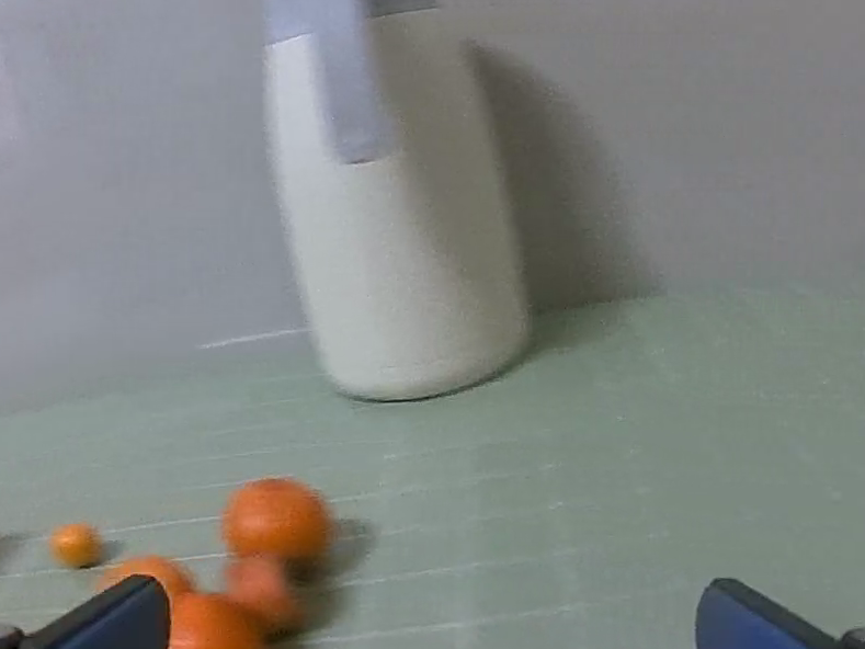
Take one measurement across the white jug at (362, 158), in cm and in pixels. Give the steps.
Actual size ≈ 12.3 cm
Endpoints: (275, 178), (490, 131)
Size in the image = √((490 − 275)² + (178 − 131)²) = 220 px
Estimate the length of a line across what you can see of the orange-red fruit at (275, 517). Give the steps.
Actual size ≈ 4.3 cm
Endpoints: (223, 512), (331, 524)
Size in the image = √((331 − 223)² + (524 − 512)²) = 109 px
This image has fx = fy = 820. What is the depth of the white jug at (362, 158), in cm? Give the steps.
Distance = focal length × actual size / size in the image = 820 × 12.3 / 220 = 45.8 cm
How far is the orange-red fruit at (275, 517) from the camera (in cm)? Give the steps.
Distance = focal length × actual size / size in the image = 820 × 4.3 / 109 = 32.3 cm
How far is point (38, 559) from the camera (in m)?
0.37
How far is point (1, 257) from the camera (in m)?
0.58
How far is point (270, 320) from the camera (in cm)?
58.8
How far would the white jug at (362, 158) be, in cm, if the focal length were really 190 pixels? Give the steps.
Distance = focal length × actual size / size in the image = 190 × 12.3 / 220 = 10.6 cm
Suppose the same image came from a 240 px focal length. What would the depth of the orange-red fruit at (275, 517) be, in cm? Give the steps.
Distance = focal length × actual size / size in the image = 240 × 4.3 / 109 = 9.5 cm
